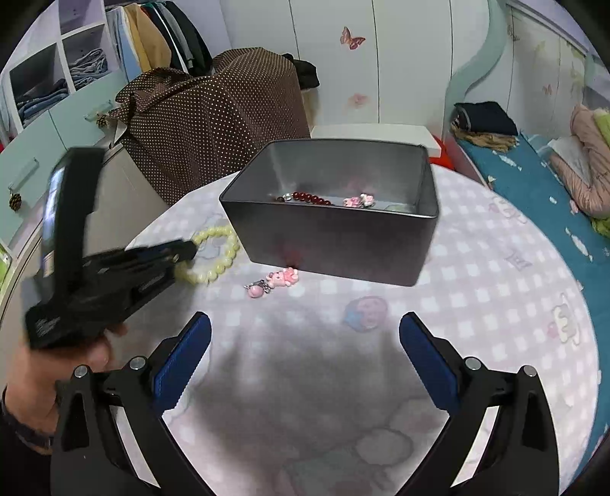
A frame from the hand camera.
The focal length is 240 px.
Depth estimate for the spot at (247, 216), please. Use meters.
0.155 m.

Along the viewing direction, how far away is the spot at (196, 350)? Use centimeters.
8.8 cm.

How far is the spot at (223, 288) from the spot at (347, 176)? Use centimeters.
14.9 cm.

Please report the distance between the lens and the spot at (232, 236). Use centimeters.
22.7 cm.

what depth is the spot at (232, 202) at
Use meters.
0.149 m.

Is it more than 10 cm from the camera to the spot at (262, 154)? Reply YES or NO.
YES.

